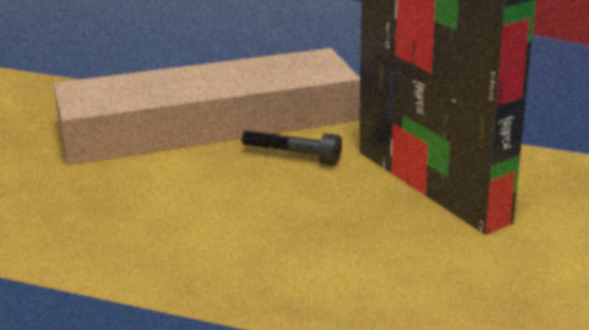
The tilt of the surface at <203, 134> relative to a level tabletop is 90 degrees.
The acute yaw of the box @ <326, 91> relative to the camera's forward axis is 73 degrees.
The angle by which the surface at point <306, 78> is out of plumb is 89 degrees.
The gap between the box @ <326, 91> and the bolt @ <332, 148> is 1.5 centimeters.
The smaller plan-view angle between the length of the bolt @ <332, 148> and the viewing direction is 71 degrees.
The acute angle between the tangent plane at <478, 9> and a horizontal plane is 90 degrees.
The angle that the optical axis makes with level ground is 28 degrees.
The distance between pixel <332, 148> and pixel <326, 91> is 7.3 centimeters.
